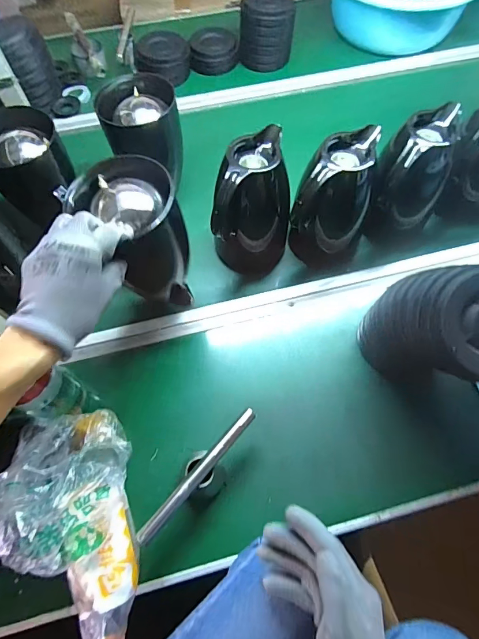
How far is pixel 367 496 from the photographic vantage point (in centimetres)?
54.3

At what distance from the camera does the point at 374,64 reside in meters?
1.015

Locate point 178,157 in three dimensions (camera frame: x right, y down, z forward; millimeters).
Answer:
(-112, -294, 710)

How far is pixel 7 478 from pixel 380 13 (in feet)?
4.017

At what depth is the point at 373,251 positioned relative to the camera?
0.779 metres

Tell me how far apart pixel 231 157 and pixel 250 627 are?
55.8 cm

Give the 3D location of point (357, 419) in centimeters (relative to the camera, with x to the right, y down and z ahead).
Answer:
(17.6, 15.0, 57.7)

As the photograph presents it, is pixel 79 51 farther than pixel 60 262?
Yes

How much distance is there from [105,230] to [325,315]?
0.399 m

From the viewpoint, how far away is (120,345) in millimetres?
626

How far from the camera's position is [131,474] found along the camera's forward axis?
0.620m

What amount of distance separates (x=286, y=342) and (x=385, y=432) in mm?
200

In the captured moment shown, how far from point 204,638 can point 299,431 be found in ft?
0.906

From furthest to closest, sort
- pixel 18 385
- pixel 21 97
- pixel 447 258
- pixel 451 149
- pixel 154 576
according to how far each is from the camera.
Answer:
pixel 21 97, pixel 447 258, pixel 451 149, pixel 154 576, pixel 18 385

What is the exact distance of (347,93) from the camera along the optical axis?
0.924 m

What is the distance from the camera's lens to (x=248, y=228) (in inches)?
24.75

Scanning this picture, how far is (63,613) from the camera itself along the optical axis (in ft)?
1.557

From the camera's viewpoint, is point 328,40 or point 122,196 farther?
point 328,40

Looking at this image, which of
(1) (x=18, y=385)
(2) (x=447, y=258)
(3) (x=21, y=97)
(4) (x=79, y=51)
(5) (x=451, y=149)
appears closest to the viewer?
(1) (x=18, y=385)

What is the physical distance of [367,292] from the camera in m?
0.695

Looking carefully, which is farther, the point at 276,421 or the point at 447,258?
the point at 447,258

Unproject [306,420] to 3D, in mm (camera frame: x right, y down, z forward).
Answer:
(101, 153, 584)

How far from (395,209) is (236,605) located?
23.96 inches
